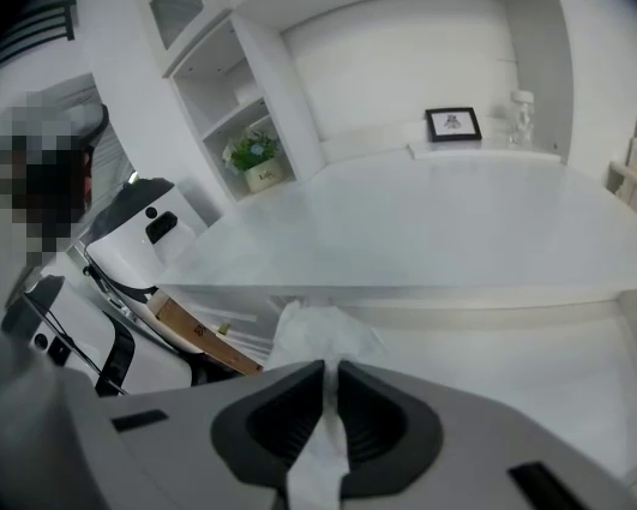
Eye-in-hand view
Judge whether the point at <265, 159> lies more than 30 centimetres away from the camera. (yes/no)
yes
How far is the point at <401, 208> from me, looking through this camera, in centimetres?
21.1 centimetres
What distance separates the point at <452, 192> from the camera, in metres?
0.204 metres
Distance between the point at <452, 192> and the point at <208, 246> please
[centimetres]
45.7 centimetres
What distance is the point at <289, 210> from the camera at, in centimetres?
33.8 centimetres
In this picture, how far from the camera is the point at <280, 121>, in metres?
0.392 metres
